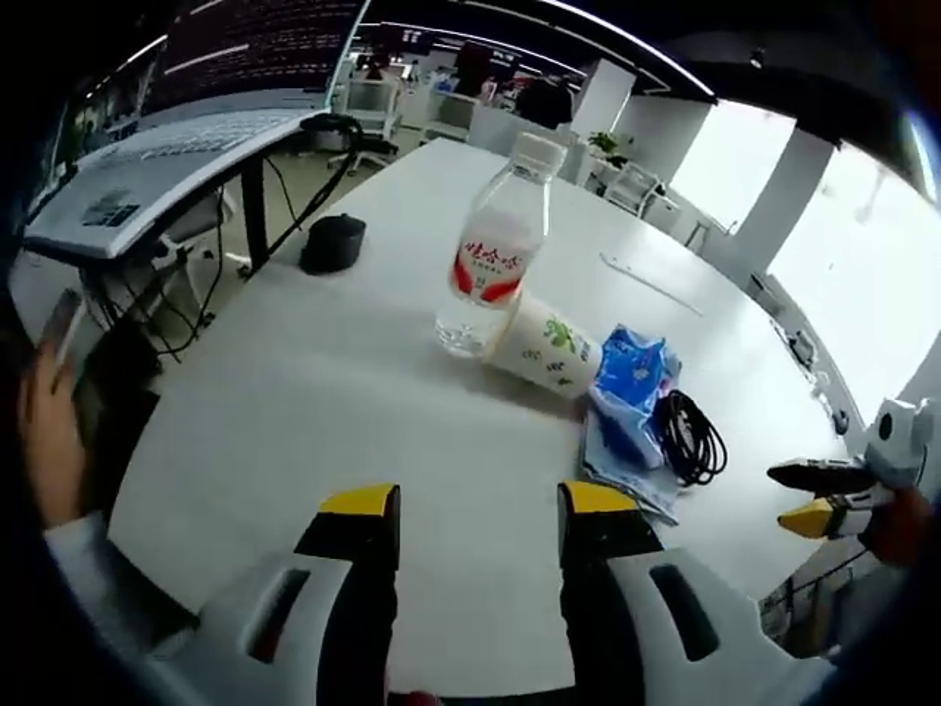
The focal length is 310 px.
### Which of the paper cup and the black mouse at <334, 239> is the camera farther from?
the black mouse

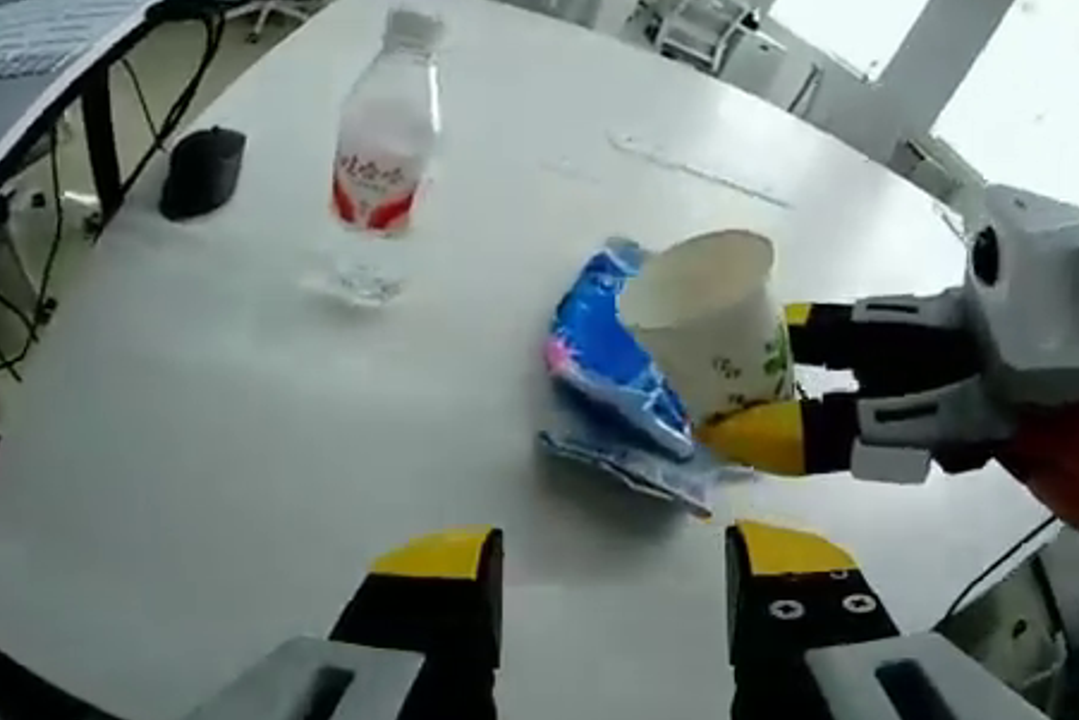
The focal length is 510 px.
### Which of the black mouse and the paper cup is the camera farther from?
the black mouse

